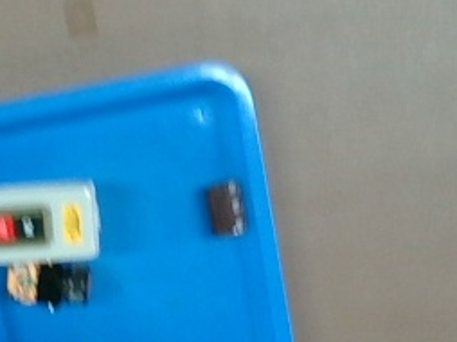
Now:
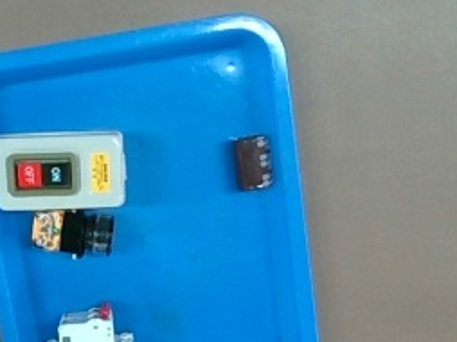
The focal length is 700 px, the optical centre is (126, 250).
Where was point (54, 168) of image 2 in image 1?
[27, 222]
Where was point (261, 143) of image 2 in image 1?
[233, 189]
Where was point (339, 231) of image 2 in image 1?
[316, 273]
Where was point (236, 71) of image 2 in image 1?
[206, 119]
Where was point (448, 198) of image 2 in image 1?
[425, 237]
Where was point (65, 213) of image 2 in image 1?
[40, 266]
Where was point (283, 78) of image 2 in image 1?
[252, 125]
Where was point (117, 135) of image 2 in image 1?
[89, 187]
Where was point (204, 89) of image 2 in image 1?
[175, 137]
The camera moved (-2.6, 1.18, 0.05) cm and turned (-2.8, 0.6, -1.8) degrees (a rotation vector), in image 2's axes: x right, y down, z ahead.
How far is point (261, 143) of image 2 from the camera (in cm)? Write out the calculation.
In image 1: (233, 189)
Lens distortion: small
Corrected for the turn = (233, 189) rotated by (2.8, -0.6, 1.8) degrees = (228, 158)
Parallax in x = 228 − 261 = -33 px
Pixels from centre = 228 − 126 = 102 px
Depth = (focal length × move right − pixels from centre × move ahead) ÷ parallax = (700 × (-2.6) − 102 × 0.05) ÷ (-33) = (-1820 − 5.1) ÷ (-33) = -1825.1 ÷ (-33) = 55.3 cm
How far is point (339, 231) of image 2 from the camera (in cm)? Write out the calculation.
In image 1: (316, 273)
Lens distortion: small
Corrected for the turn = (316, 273) rotated by (2.8, -0.6, 1.8) degrees = (308, 245)
Parallax in x = 308 − 339 = -31 px
Pixels from centre = 308 − 126 = 182 px
Depth = (focal length × move right − pixels from centre × move ahead) ÷ parallax = (700 × (-2.6) − 182 × 0.05) ÷ (-31) = (-1820 − 9.1) ÷ (-31) = -1829.1 ÷ (-31) = 59.0 cm
